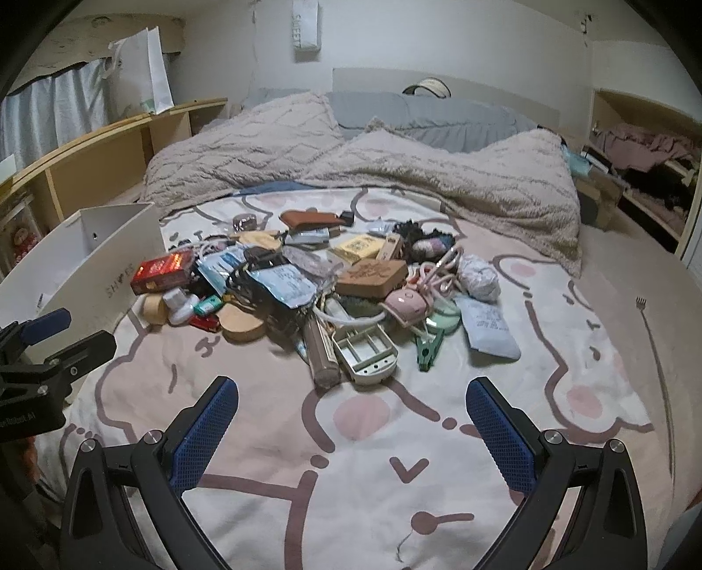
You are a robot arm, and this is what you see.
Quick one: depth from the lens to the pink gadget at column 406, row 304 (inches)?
I'd say 10.4 in.
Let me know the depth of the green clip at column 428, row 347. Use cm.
25.5 cm from the camera.
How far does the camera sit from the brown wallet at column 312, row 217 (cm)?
I'd estimate 42.2 cm.
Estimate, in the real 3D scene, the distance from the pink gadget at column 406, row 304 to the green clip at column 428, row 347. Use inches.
That's roughly 1.9 in.
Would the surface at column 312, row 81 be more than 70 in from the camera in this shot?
Nope.
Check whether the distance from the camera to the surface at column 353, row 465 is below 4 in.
Nope.
